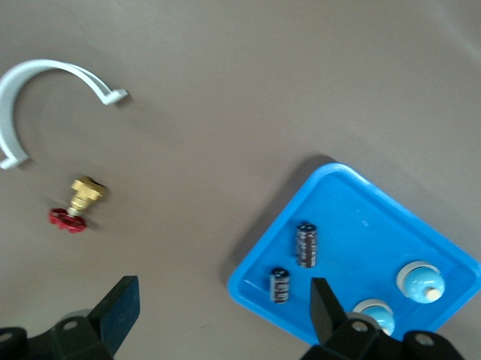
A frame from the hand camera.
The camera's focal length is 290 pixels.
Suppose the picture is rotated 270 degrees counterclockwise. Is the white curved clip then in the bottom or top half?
Top
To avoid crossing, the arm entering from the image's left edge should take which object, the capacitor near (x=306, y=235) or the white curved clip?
The white curved clip
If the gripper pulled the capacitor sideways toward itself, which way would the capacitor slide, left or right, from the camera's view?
Left
